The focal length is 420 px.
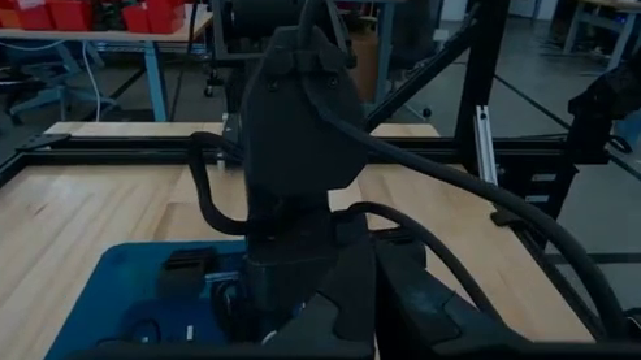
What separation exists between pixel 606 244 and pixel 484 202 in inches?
72.59

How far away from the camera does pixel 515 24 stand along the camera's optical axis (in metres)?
5.947

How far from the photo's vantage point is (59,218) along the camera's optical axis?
565mm

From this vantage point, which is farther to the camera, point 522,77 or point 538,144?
point 522,77

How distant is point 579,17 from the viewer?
5172 millimetres

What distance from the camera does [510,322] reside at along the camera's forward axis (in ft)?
1.391

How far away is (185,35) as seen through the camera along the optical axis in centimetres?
202.4

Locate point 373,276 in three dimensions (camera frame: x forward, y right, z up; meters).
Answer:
(0.083, 0.011, -0.019)

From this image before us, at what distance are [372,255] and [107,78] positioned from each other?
422.0cm

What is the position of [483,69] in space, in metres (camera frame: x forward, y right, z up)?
(0.677, 0.265, 0.180)

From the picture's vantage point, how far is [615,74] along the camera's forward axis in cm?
70.2

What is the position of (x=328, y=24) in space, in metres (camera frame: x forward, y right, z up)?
(0.259, 0.005, 0.095)

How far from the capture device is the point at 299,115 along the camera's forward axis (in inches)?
7.99

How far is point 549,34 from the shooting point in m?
5.813

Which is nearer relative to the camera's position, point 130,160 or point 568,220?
point 130,160

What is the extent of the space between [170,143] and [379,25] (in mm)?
1858

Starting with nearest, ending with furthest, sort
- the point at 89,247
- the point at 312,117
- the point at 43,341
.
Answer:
the point at 312,117, the point at 43,341, the point at 89,247

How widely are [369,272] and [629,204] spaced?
2936mm

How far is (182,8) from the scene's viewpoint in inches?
87.07

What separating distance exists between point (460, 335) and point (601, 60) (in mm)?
6393

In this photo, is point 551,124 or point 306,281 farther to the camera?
point 551,124

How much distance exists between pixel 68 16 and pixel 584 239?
2.675 m

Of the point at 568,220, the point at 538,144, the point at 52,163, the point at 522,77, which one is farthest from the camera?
the point at 522,77
